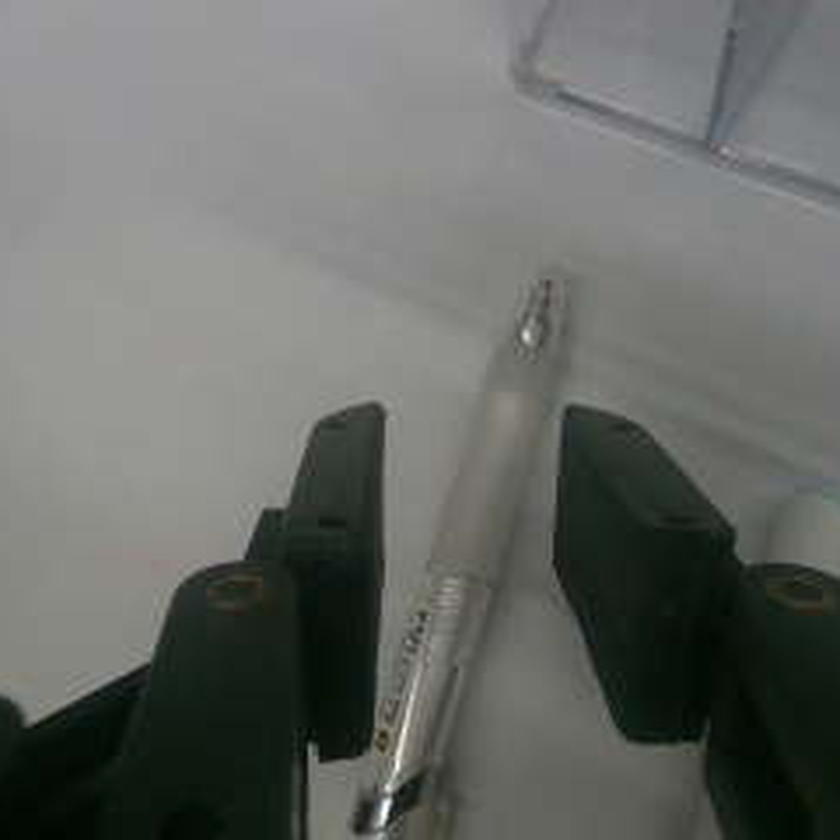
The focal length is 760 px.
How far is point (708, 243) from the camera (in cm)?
13.2
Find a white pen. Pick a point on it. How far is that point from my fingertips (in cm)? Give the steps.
Where the fingertips would meet: at (448, 464), depth ~ 11.2 cm
White pen: at (418, 712), depth ~ 12.1 cm
Forward = object depth - fingertip depth = 12.1 - 11.2 = 0.9 cm
Right of the fingertips ~ -0.4 cm
Down from the fingertips ~ 4.0 cm
Total distance = sqrt(forward**2 + right**2 + down**2) = sqrt(0.9**2 + (-0.4)**2 + 4.0**2) = 4.1 cm
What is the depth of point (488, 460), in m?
0.128
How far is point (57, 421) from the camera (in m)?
0.160
